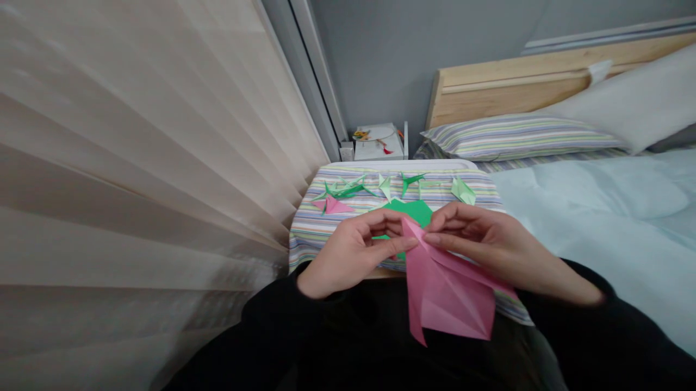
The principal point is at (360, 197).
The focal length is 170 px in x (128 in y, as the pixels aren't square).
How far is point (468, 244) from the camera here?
0.16 m

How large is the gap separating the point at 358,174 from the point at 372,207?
0.17m

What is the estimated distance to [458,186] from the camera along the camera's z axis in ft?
1.45

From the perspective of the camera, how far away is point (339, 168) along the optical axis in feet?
1.93

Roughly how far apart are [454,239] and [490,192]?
359 millimetres

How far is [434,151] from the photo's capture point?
3.368 feet

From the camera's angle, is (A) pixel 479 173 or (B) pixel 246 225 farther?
(A) pixel 479 173

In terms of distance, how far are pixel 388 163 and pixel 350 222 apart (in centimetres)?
45.7

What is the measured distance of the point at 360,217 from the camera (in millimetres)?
179

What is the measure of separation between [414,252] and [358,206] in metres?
0.28

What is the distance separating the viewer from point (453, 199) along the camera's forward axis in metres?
0.44

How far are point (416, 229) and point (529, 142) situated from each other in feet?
3.11

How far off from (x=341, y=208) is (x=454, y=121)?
1068mm

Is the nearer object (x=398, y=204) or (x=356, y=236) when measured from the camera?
(x=356, y=236)

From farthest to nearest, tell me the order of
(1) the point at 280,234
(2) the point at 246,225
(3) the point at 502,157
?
(3) the point at 502,157, (1) the point at 280,234, (2) the point at 246,225

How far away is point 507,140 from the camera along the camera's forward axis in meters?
0.74

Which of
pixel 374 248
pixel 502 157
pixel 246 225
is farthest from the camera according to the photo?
pixel 502 157

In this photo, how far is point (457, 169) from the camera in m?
0.51

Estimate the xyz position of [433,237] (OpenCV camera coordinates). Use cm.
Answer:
(7.3, 5.3, 17.3)

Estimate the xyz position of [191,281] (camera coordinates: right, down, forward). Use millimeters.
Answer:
(-250, 164, 255)

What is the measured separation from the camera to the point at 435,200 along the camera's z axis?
0.44m

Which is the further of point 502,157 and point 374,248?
point 502,157

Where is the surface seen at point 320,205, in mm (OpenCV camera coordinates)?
(-110, 30, 463)
